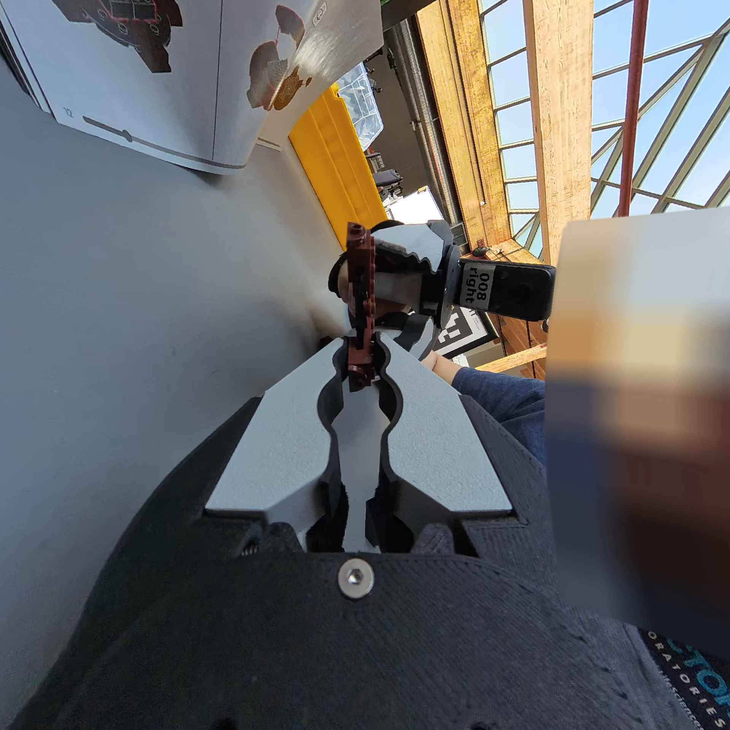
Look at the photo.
camera-to-pixel (407, 584) distance = 4.9 cm.
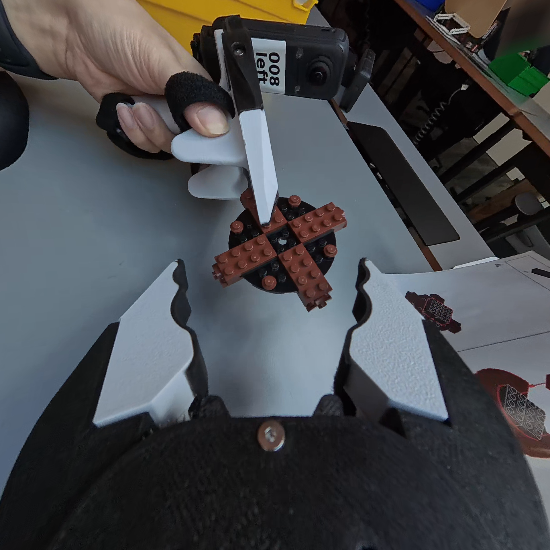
camera-to-lego assembly at (280, 250) distance = 13.4 cm.
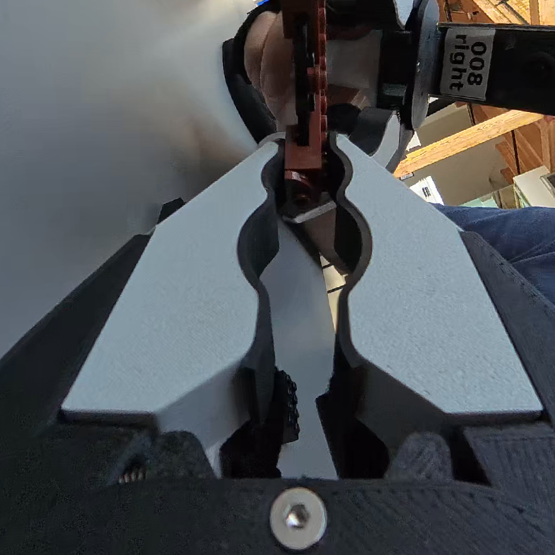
camera-to-pixel (108, 136) distance = 20.8 cm.
